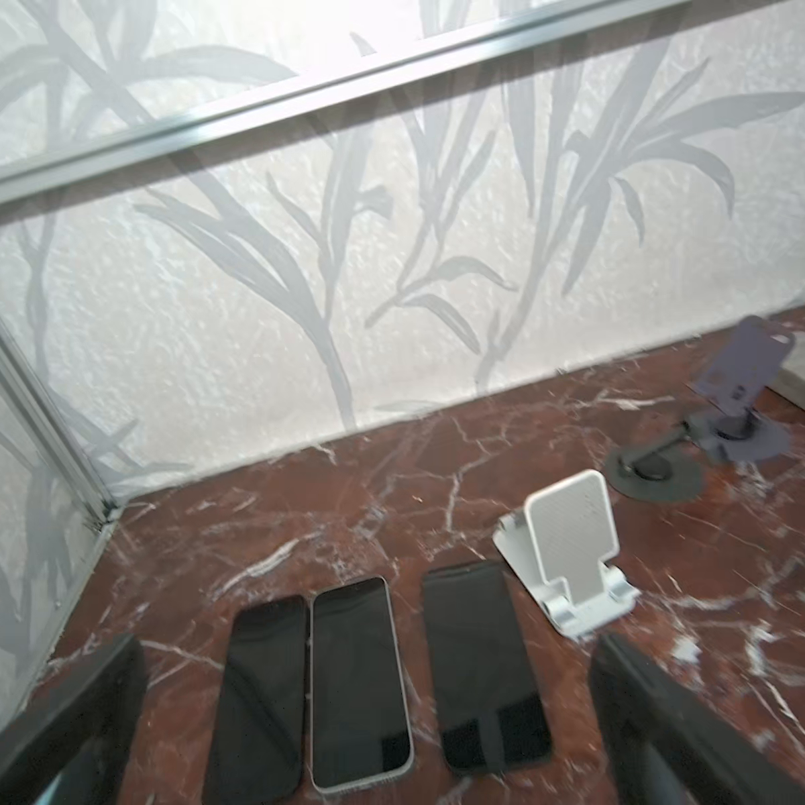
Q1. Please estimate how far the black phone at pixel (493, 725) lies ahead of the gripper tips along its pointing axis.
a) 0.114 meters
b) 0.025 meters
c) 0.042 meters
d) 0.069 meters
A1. a

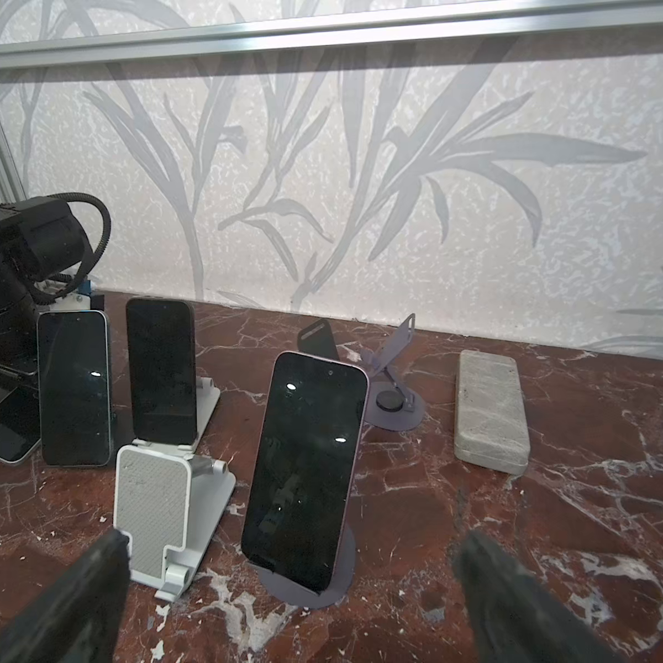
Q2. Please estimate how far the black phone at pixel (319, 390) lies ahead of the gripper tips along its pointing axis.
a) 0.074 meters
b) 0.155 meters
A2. b

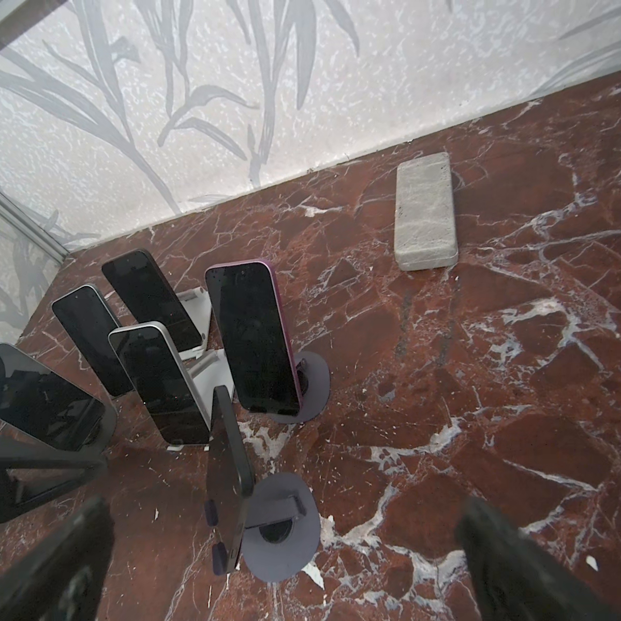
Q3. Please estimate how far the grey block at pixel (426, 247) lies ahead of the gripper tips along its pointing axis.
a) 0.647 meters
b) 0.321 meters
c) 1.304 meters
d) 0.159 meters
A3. b

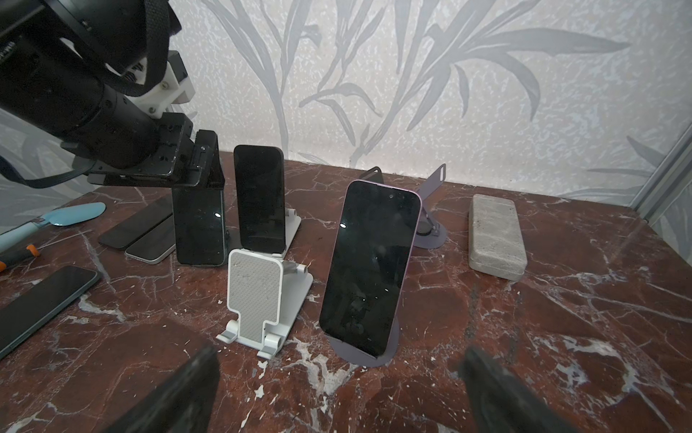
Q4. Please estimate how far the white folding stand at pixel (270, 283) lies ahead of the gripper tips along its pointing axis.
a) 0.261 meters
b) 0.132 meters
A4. b

